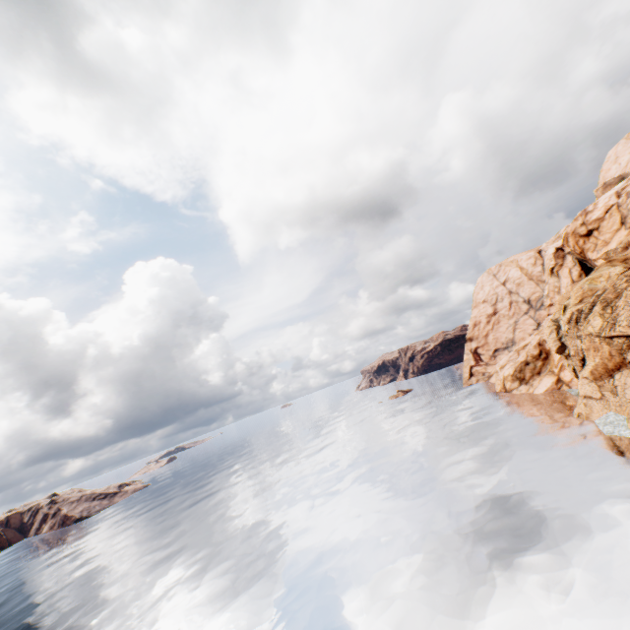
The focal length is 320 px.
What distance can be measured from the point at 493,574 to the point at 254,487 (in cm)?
5080

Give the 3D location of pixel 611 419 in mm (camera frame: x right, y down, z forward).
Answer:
(30768, 10868, 32656)

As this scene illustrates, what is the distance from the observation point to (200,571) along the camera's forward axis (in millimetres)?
34938

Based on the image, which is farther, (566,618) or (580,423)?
(580,423)

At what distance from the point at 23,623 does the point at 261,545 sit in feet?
106

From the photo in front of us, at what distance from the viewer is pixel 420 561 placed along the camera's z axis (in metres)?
23.2

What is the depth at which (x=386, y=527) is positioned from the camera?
96.9 feet

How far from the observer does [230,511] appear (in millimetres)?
52000

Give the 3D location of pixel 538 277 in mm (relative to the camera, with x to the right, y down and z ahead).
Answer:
(53720, -9091, 75562)

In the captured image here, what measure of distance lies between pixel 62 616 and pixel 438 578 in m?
44.3

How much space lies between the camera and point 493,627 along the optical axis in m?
16.2

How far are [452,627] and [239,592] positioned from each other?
19.5m

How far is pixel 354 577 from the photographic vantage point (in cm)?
2423

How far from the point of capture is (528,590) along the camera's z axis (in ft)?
57.8

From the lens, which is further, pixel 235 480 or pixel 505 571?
pixel 235 480

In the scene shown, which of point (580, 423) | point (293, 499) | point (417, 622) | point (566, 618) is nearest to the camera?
point (566, 618)

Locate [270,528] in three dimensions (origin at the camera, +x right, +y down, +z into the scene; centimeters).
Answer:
(-560, 2666, 3941)

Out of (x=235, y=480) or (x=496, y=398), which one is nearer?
(x=496, y=398)

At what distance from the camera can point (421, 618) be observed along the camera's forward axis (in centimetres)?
1842

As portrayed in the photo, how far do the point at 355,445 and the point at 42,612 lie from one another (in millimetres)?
50459

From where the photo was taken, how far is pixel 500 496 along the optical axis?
90.2 feet

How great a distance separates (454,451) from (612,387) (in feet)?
62.0

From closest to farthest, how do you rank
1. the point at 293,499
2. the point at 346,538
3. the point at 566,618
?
the point at 566,618 → the point at 346,538 → the point at 293,499
